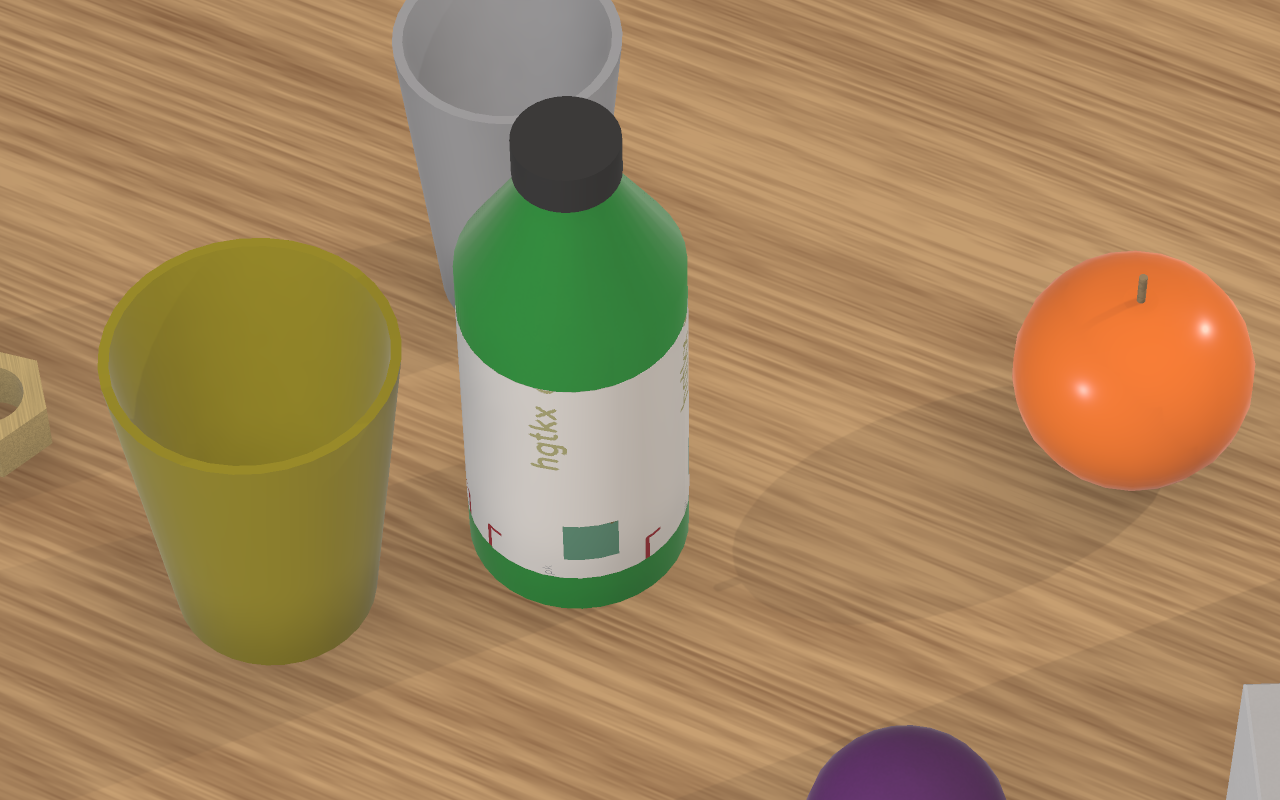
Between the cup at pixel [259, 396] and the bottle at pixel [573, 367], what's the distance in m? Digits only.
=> 0.12
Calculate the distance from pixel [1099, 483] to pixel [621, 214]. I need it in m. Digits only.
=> 0.19
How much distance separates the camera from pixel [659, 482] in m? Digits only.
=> 1.36
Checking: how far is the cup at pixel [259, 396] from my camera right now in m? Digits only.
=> 1.38
